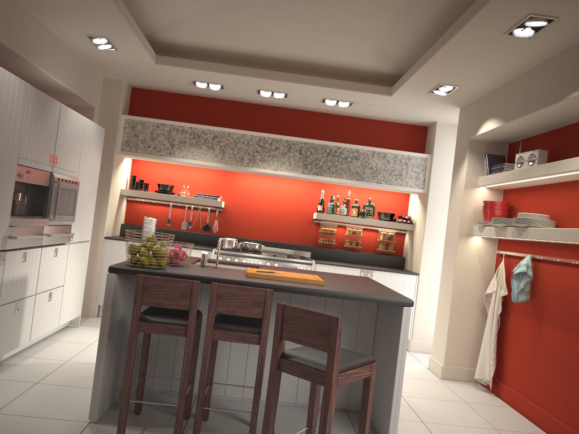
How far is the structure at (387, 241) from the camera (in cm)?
721.4
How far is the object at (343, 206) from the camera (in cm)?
714.3
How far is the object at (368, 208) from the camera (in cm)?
712.8
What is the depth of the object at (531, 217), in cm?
440.3
